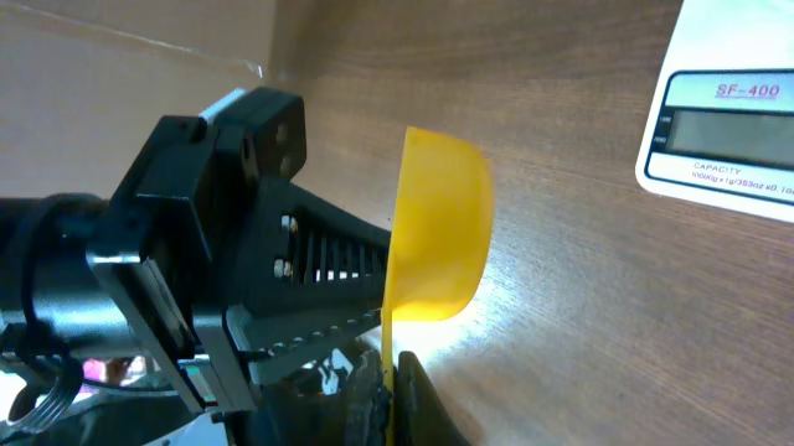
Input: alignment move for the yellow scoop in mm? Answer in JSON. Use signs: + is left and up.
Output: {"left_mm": -15, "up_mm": 29}
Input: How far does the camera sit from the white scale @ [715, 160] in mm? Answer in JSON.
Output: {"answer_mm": 196}
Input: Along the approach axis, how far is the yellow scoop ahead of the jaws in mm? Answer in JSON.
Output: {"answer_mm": 43}
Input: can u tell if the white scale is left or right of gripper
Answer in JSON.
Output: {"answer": "right"}
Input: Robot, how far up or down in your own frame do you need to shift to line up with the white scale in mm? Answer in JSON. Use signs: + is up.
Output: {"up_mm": 17}
